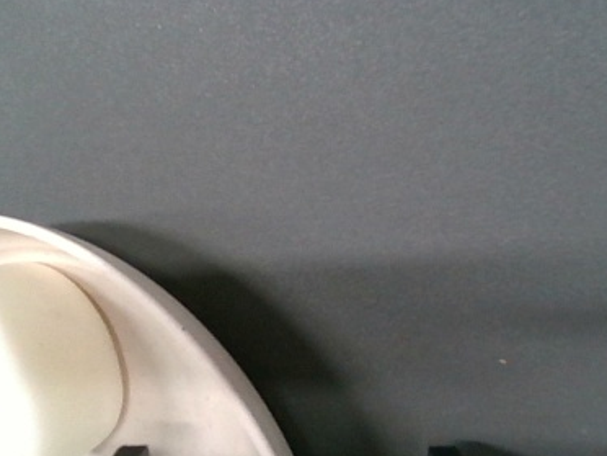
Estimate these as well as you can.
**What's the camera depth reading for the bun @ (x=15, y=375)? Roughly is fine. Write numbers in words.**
sixteen centimetres

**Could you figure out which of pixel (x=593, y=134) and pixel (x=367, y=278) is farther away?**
pixel (x=367, y=278)

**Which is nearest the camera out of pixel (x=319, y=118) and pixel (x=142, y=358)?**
pixel (x=319, y=118)

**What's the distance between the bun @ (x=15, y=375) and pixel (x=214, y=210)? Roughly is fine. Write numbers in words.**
seven centimetres

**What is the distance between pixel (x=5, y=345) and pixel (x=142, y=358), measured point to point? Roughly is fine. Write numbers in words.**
four centimetres

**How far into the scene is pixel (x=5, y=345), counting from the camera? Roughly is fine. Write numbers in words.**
sixteen centimetres

